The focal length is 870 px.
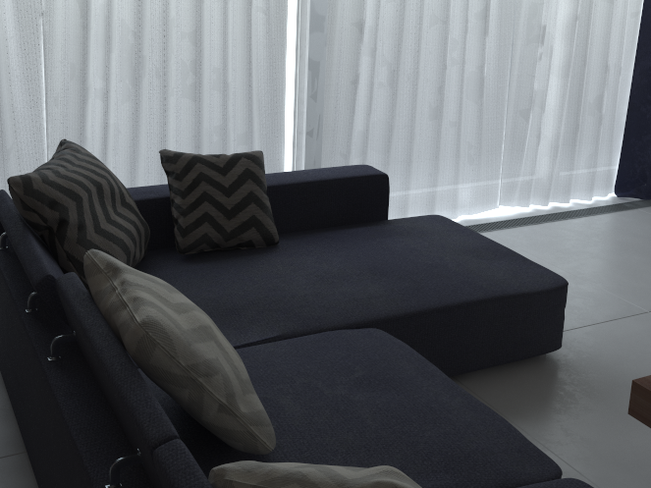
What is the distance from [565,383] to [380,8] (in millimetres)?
1939

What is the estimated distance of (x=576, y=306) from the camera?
12.1ft

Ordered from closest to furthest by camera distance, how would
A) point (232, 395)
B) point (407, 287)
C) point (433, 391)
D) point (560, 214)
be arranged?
point (232, 395), point (433, 391), point (407, 287), point (560, 214)

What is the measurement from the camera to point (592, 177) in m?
5.06

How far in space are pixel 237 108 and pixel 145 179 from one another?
53 cm

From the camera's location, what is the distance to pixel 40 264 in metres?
2.28

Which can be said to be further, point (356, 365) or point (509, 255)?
point (509, 255)

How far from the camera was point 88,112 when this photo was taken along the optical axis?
361 centimetres

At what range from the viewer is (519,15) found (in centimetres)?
446

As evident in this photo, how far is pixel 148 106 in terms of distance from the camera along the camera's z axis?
12.3 feet

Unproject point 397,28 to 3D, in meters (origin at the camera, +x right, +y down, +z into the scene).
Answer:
(0.35, -1.04, 4.12)

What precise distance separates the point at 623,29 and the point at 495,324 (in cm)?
258

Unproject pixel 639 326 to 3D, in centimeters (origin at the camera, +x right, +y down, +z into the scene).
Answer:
(123, 32, 355)

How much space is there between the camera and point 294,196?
347 cm

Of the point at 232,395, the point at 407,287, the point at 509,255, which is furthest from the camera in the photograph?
the point at 509,255

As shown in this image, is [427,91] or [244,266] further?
[427,91]

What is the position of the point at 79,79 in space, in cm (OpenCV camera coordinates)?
(-102, -68, 351)

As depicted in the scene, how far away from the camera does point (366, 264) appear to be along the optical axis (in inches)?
123

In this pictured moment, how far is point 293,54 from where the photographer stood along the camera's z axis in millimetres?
4093

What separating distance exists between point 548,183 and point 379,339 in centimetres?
258

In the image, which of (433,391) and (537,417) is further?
(537,417)

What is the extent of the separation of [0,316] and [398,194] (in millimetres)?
2274

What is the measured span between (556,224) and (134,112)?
7.69ft
